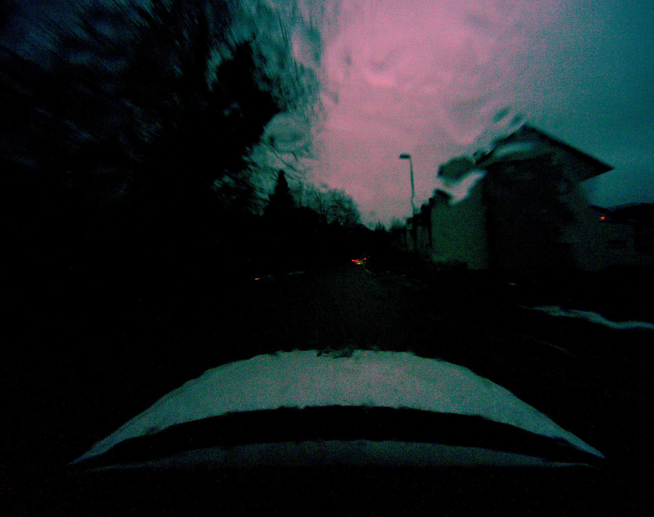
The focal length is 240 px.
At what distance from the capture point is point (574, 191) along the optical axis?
17.1 m

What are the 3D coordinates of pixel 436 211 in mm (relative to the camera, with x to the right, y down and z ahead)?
(7635, -3294, 17830)

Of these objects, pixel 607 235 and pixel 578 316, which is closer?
pixel 578 316

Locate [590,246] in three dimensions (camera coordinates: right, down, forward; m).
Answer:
(17.77, -0.72, 16.77)

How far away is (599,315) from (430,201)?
13966 millimetres

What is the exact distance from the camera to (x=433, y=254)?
60.2 feet

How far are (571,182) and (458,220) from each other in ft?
25.7

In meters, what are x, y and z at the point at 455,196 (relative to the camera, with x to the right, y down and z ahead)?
(9.26, -4.49, 18.31)

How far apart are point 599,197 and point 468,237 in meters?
8.75

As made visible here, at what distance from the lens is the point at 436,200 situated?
18.4 metres

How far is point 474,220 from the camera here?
18.0 meters

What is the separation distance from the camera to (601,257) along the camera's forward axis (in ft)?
54.7

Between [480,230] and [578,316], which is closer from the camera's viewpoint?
[578,316]

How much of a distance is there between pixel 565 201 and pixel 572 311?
655 inches

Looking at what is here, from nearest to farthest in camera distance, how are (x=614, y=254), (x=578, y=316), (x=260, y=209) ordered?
(x=578, y=316) → (x=260, y=209) → (x=614, y=254)

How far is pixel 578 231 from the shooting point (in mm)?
16952

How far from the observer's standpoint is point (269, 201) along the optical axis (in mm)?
13528

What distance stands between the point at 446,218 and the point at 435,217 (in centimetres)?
82

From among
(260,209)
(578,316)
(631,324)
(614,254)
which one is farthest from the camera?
(614,254)

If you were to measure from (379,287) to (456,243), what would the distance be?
30.4 ft

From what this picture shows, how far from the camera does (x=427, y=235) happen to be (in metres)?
20.0

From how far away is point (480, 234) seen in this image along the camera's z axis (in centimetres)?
1790

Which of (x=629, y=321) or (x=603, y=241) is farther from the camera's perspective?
(x=603, y=241)
